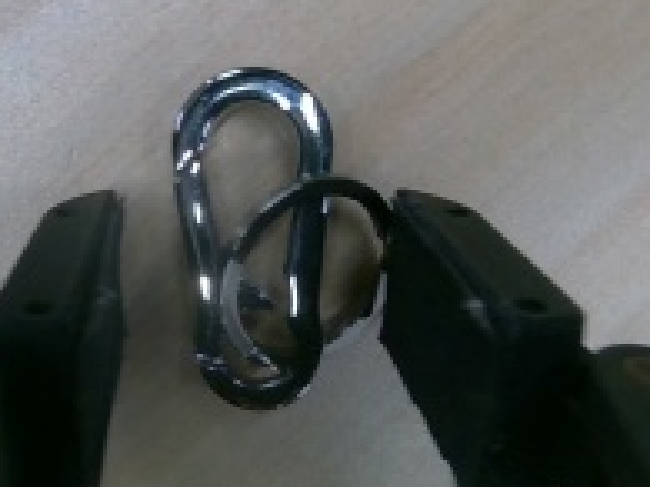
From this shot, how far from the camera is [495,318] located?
74 millimetres

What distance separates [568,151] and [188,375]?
7.0cm

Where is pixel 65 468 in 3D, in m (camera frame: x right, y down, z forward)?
(-0.025, 0.022, 0.068)

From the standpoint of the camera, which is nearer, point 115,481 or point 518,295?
point 518,295

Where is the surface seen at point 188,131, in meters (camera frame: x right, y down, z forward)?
(-0.020, -0.016, 0.105)

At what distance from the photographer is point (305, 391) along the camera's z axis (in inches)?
4.56

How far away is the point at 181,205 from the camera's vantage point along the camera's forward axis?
4.16 inches

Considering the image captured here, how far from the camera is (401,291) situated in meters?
0.094

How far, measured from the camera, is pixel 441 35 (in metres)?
0.116

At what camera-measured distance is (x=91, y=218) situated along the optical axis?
83mm

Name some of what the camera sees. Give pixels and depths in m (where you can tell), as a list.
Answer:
- dark ring (321,255)
- chrome carabiner (251,241): 0.105 m

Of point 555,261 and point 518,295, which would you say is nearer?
point 518,295

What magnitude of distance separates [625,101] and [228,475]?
0.087 metres

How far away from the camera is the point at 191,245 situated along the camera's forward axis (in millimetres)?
106

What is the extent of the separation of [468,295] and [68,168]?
0.196ft

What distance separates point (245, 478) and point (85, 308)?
0.057 m

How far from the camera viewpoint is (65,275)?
0.072 m

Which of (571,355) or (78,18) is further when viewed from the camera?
(78,18)
